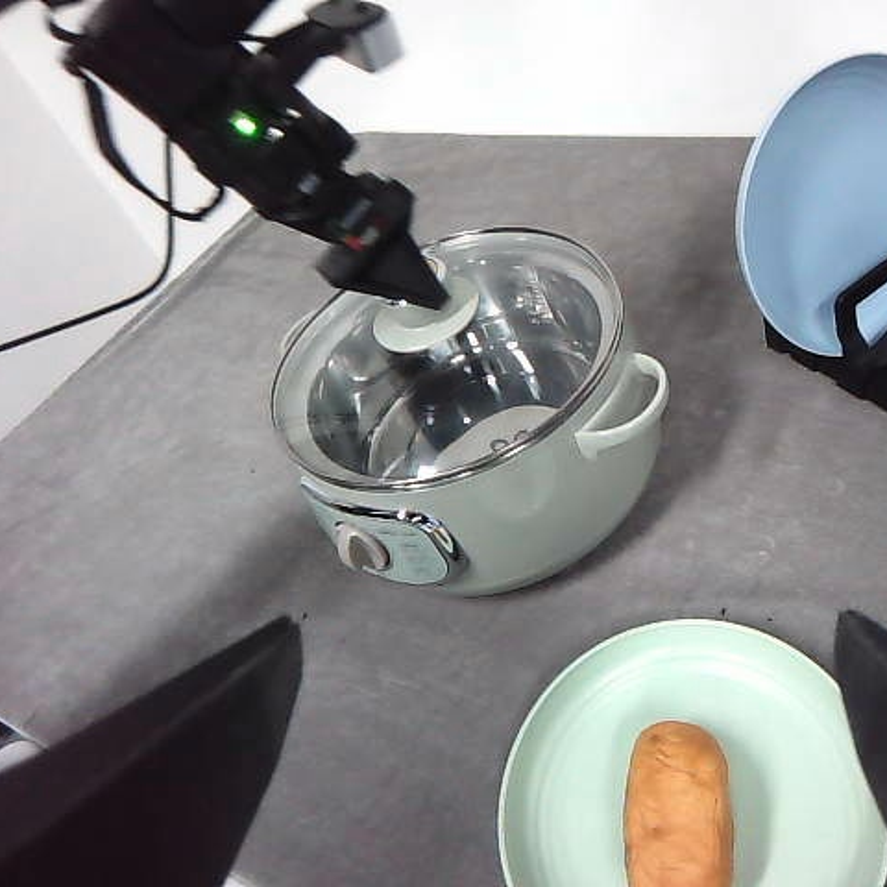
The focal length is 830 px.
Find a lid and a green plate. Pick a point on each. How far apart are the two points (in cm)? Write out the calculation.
Lid: pixel (394, 396), depth ≈ 62.8 cm
Green plate: pixel (808, 826), depth ≈ 42.3 cm
Difference across the image ≈ 34.0 cm
Depth difference = 62.8 − 42.3 = 20.5 cm
Total distance = √(difference across the image² + depth difference²) = √(34.0² + 20.5²) = 39.7 cm
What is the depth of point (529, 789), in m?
0.464
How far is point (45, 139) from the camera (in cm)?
138.8
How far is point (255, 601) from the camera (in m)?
0.629
